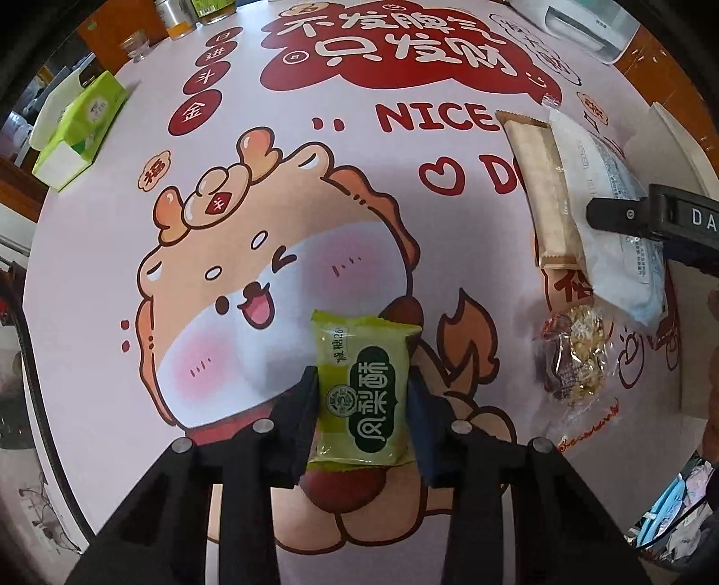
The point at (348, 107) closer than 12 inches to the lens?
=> yes
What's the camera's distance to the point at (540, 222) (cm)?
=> Somewhere near 13.3 centimeters.
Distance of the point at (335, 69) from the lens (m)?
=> Roughly 0.171 meters.
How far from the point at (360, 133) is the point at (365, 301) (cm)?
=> roughly 11.1 centimeters
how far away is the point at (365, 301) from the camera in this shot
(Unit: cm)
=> I'd say 13.5 centimeters.
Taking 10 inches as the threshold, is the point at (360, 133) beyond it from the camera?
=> no
